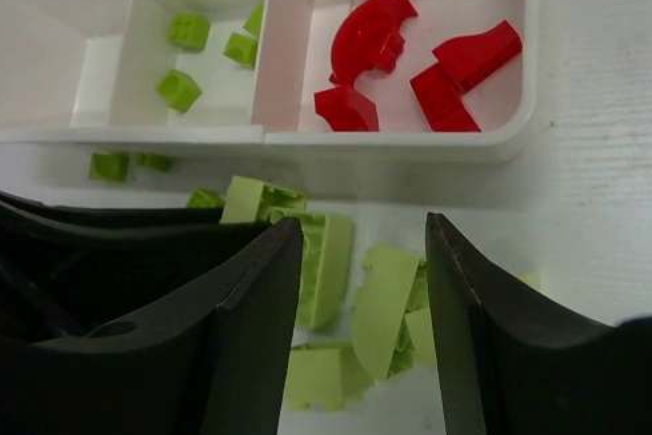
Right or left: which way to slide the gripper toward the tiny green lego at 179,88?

left

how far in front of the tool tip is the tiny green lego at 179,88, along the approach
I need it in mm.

125 mm

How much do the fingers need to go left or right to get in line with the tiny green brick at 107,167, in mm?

150 mm left

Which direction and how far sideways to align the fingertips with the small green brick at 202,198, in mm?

85 mm left

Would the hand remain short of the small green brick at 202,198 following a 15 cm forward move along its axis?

no

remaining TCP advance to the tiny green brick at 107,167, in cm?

10.7 cm

